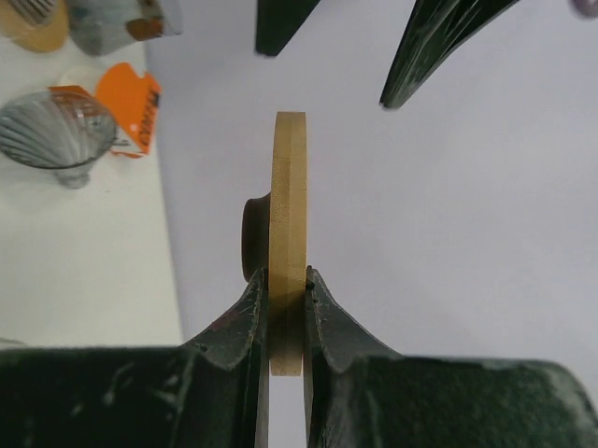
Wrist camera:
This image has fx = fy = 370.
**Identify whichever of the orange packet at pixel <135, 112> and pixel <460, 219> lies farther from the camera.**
Pixel <460, 219>.

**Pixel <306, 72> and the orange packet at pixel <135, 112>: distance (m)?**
0.295 m.

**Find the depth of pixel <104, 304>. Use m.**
0.479 m.

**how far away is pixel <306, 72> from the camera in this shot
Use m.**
0.638 m.

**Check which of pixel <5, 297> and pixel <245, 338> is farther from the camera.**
Pixel <5, 297>.

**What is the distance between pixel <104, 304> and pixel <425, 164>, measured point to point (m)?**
0.539 m.

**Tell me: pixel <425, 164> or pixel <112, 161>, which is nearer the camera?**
Pixel <112, 161>.

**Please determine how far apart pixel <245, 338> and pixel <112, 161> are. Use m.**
0.538 m.

